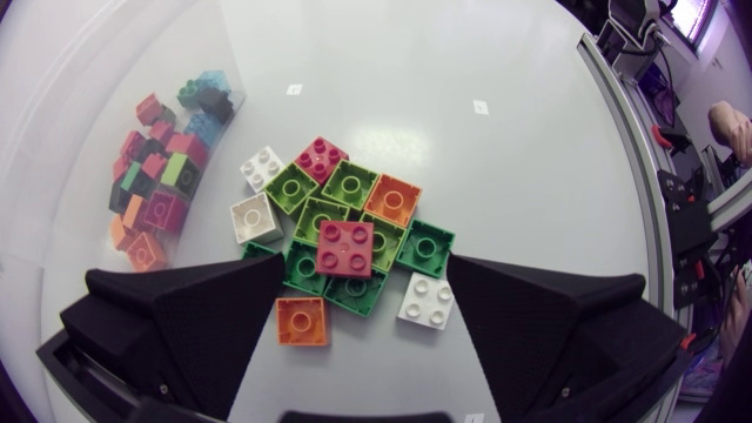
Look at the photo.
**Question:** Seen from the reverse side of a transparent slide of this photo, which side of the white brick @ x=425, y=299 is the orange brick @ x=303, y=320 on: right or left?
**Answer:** Right.

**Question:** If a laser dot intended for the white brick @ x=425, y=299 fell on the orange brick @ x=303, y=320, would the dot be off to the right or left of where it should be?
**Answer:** Left.

